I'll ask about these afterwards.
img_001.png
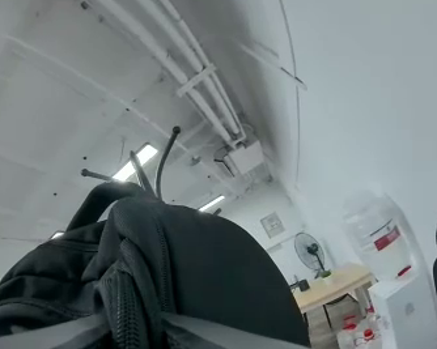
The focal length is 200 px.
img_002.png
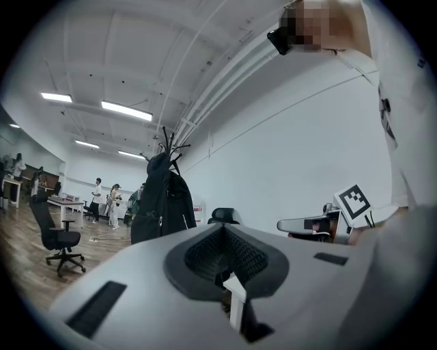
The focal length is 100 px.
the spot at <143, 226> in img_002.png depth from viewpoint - 1 ft
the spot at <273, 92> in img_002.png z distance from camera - 3 ft
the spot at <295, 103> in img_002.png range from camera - 3 ft
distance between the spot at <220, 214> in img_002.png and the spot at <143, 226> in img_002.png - 3 ft
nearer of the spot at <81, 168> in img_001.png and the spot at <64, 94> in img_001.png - the spot at <64, 94> in img_001.png
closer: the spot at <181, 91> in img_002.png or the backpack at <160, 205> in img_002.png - the backpack at <160, 205> in img_002.png
